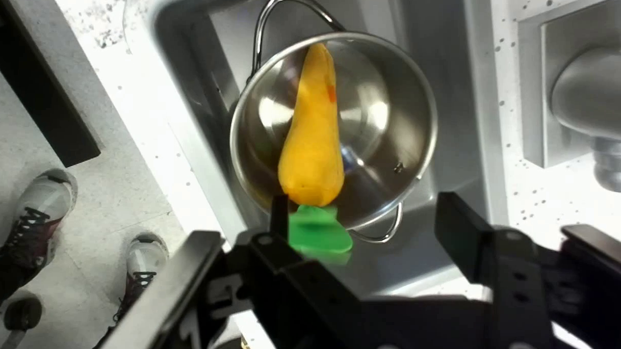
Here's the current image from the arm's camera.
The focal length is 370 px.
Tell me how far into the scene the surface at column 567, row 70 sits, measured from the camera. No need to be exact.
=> Roughly 0.27 m from the viewpoint.
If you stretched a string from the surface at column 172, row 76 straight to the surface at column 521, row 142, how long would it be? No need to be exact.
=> Around 0.27 m, point to point.
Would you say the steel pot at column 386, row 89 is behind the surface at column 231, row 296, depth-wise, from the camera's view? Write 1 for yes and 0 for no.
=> 1
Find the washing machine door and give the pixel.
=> No washing machine door in view, so I can't say.
